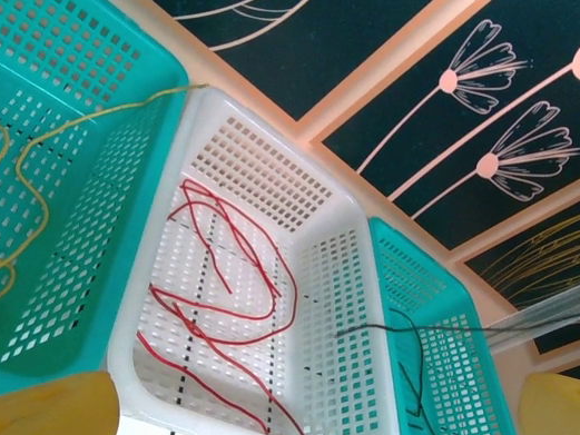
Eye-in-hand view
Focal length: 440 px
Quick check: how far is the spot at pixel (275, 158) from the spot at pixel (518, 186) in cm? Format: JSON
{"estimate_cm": 35.9}
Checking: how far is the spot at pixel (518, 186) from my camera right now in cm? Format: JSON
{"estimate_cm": 61.9}
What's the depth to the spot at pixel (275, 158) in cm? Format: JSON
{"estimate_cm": 52.4}
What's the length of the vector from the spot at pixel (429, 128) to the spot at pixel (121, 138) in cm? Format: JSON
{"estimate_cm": 36.4}
